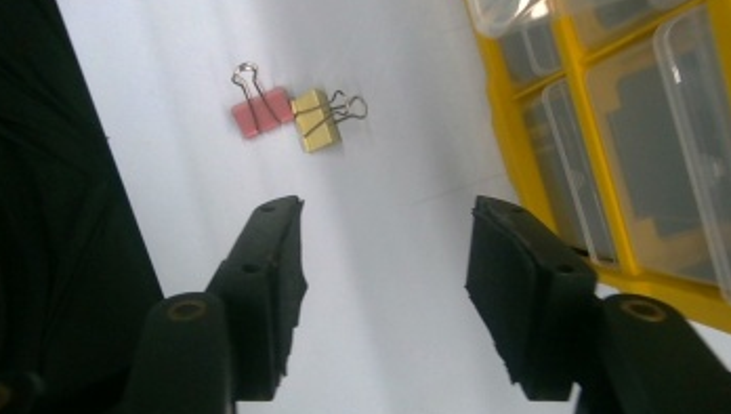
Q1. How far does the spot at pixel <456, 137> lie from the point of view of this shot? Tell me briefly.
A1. Roughly 366 millimeters from the viewpoint.

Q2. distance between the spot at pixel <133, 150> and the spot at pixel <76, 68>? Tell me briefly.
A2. Straight line: 126 millimeters.

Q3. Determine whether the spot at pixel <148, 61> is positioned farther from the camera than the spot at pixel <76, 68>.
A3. no

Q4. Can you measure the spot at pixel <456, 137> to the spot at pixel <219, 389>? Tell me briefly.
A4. Roughly 332 millimeters.

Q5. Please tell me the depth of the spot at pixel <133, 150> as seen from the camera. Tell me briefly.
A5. Estimated at 349 millimeters.

